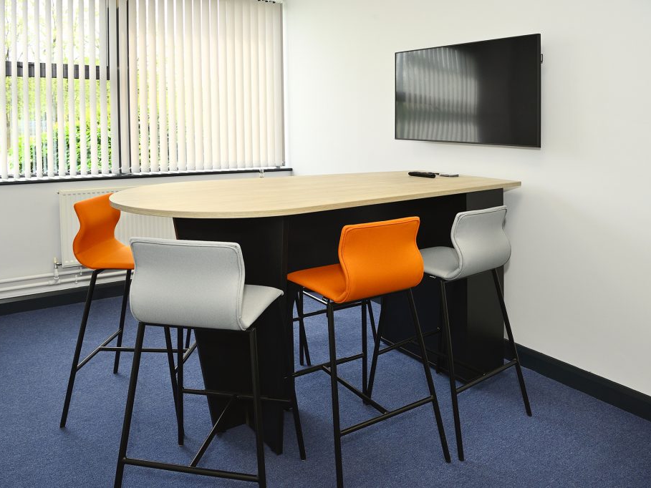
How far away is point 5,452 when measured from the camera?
2.58m

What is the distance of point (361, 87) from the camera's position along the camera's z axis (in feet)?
15.2

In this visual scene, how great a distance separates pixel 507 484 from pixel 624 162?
1.62m

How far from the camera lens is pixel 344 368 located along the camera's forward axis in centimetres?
345

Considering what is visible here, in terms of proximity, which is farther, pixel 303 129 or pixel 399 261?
pixel 303 129

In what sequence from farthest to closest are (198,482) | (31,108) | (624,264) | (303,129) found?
1. (303,129)
2. (31,108)
3. (624,264)
4. (198,482)

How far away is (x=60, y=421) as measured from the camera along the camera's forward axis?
112 inches

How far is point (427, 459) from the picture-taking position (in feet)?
8.27

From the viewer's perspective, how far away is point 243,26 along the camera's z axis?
5.36 meters

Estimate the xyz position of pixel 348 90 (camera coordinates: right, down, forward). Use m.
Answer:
(0.19, -1.27, 4.79)

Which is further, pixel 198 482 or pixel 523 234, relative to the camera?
pixel 523 234

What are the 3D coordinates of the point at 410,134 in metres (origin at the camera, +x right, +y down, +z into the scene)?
(0.59, -0.76, 4.00)

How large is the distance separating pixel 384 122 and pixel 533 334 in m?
1.95

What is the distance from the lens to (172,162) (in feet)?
17.0

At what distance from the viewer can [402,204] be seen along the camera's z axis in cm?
319

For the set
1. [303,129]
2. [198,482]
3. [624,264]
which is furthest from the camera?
[303,129]

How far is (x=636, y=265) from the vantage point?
2822mm

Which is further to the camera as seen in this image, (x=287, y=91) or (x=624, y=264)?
(x=287, y=91)

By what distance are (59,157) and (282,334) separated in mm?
3132

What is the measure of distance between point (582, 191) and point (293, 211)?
5.51 ft

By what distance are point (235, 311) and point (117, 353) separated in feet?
5.52

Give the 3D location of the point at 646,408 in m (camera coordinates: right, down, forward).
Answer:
(1.58, 0.81, 2.82)

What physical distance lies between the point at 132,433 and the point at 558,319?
2.33 m
